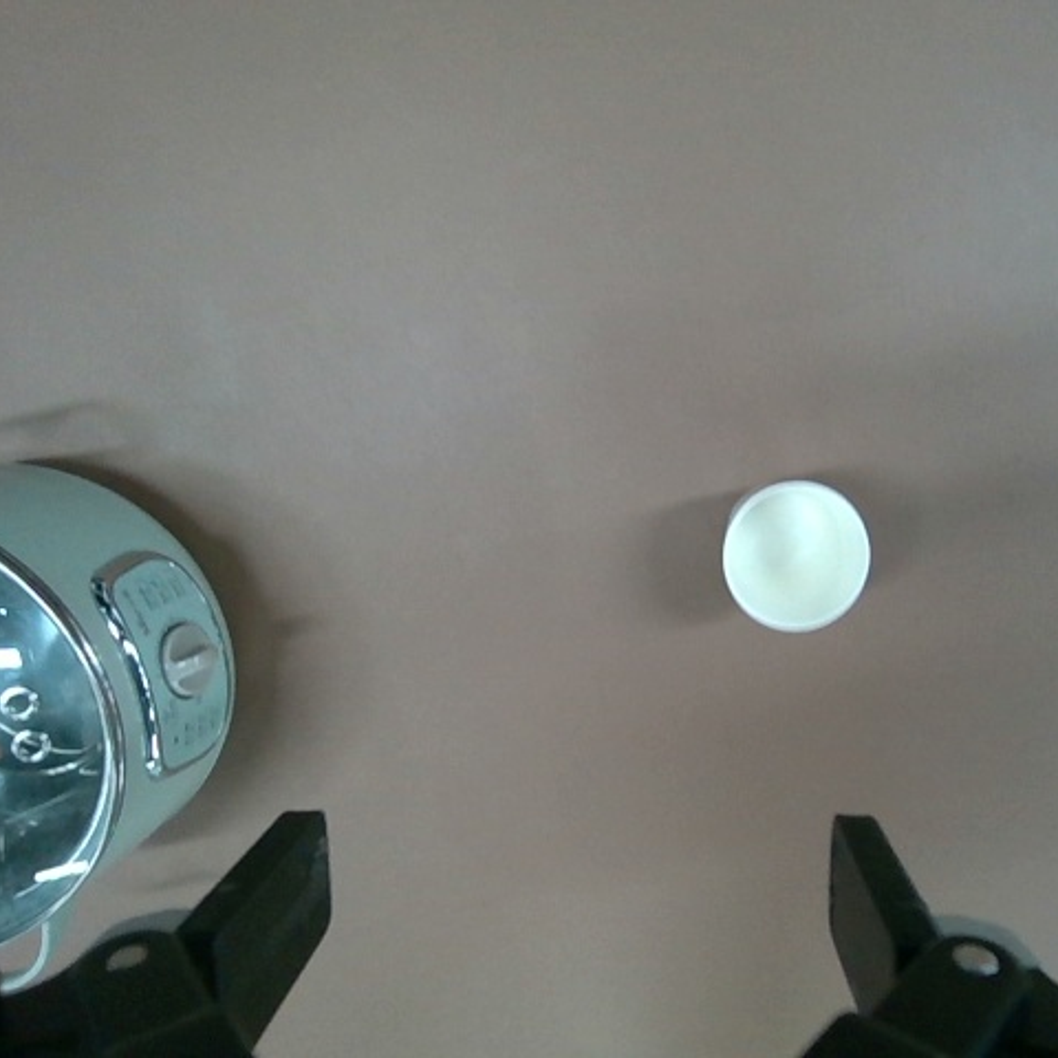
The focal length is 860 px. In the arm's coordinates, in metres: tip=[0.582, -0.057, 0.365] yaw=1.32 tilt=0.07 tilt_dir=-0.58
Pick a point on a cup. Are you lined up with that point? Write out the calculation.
Cup: at (794, 538)
Spot straight below the gripper: (629, 549)
Error right in the image: about 0.101 m
Error up in the image: about 0.006 m
Image right, in the arm's axes = (cos(yaw), sin(yaw)) = (cos(1.32), sin(1.32)) = (0.248, 0.969)
Image up, in the arm's axes = (-sin(yaw), cos(yaw)) = (-0.969, 0.248)
Move = error right * image right + error up * image up = 0.101 * (0.248, 0.969) + 0.006 * (-0.969, 0.248) = (0.019, 0.099) m
Goal = tip + move = (0.582, -0.057) + (0.019, 0.099) = (0.601, 0.042) m
Distance to move = sqrt(0.019^2 + 0.099^2) = 0.101 m
Lined up (within 0.02 m)? 0.101 >= 0.02, so no
